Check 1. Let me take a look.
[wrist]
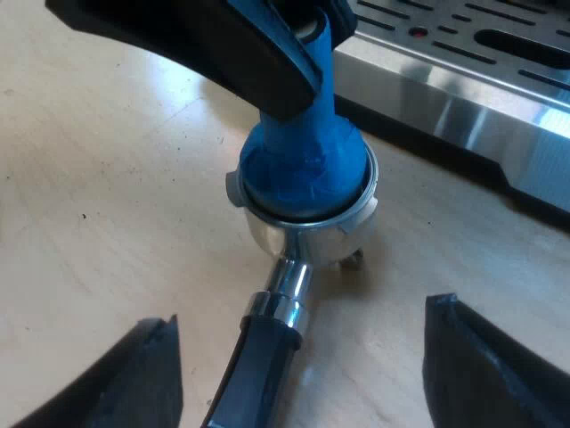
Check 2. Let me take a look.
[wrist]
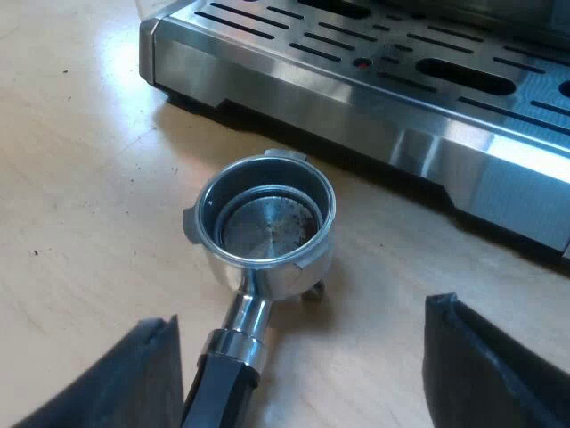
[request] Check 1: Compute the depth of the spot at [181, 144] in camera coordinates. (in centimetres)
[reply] That's 34.8 centimeters.
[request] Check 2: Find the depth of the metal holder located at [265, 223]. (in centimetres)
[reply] Roughly 25.0 centimeters from the viewpoint.
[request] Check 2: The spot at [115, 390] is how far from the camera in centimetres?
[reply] It's roughly 8.2 centimeters from the lens.
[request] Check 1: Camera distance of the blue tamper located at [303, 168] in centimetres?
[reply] Estimated at 20.3 centimeters.
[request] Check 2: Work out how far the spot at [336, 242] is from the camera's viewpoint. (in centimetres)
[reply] The spot at [336, 242] sits about 30.1 centimeters away.
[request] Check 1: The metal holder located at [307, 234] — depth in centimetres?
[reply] 21.5 centimeters or so.
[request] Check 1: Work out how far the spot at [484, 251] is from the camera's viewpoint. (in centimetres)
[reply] I'd say 27.7 centimeters.
